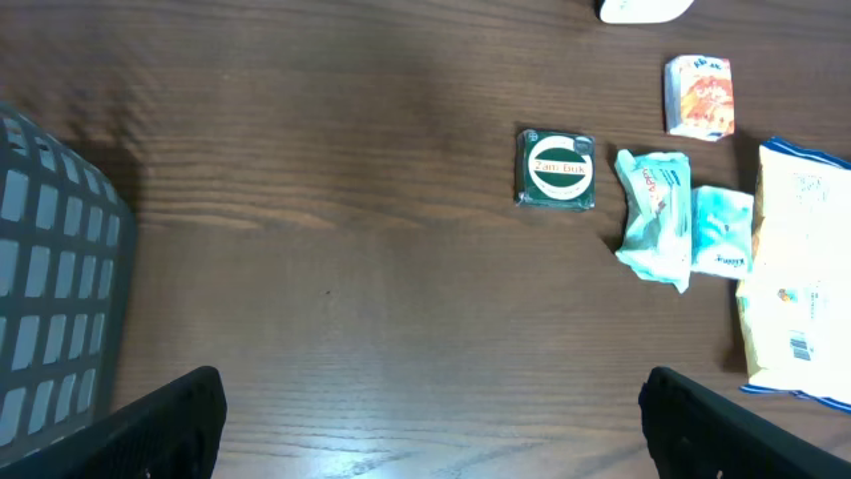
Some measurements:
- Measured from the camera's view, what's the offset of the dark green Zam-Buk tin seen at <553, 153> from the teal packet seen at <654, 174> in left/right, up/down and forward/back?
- Left by 8.9cm, up by 1.7cm and back by 0.5cm
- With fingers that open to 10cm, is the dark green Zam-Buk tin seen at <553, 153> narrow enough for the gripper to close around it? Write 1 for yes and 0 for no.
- 1
